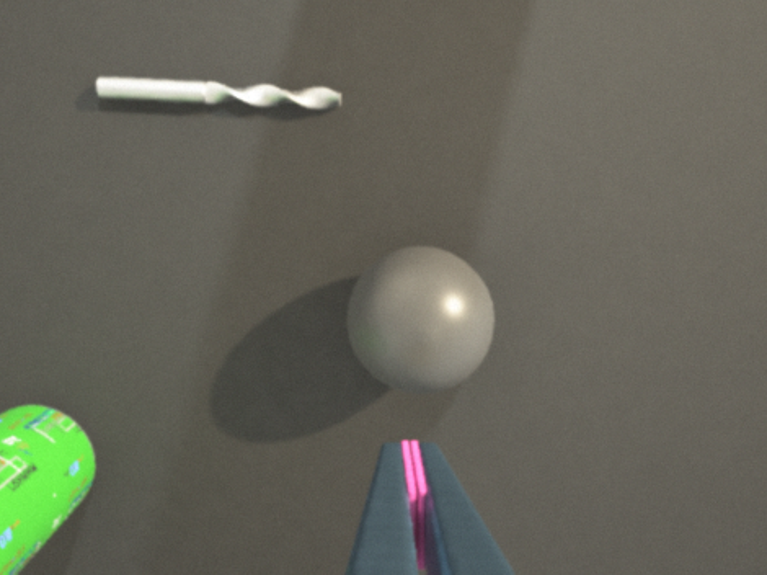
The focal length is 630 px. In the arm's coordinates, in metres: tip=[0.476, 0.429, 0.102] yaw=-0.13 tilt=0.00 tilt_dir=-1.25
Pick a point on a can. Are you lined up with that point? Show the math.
Can: pixel (7, 490)
Spot straight below the gripper: (394, 373)
Offset right in the image ≈ -0.138 m
Offset up in the image ≈ -0.040 m
Image right, in the arm's axes = (cos(yaw), sin(yaw)) = (cos(-0.13), sin(-0.13)) = (0.992, -0.130)
Image up, in the arm's axes = (-sin(yaw), cos(yaw)) = (0.130, 0.992)
Move = offset right × image right + offset up × image up = -0.138 × (0.992, -0.130) + (-0.040) × (0.130, 0.992) = (-0.142, -0.022) m
Target = tip + move = (0.476, 0.429) + (-0.142, -0.022) = (0.334, 0.407) m
Distance to move = √((-0.142)² + (-0.022)²) = 0.144 m
Lined up (within 0.02 m)? 0.144 ≥ 0.02, so no
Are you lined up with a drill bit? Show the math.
Drill bit: pixel (211, 92)
Spot straight below the gripper: (394, 373)
Offset right in the image ≈ -0.073 m
Offset up in the image ≈ 0.104 m
Image right, in the arm's axes = (cos(yaw), sin(yaw)) = (cos(-0.13), sin(-0.13)) = (0.992, -0.130)
Image up, in the arm's axes = (-sin(yaw), cos(yaw)) = (0.130, 0.992)
Move = offset right × image right + offset up × image up = -0.073 × (0.992, -0.130) + 0.104 × (0.130, 0.992) = (-0.059, 0.113) m
Target = tip + move = (0.476, 0.429) + (-0.059, 0.113) = (0.417, 0.542) m
Distance to move = √((-0.059)² + 0.113²) = 0.127 m
Lined up (within 0.02 m)? 0.127 ≥ 0.02, so no
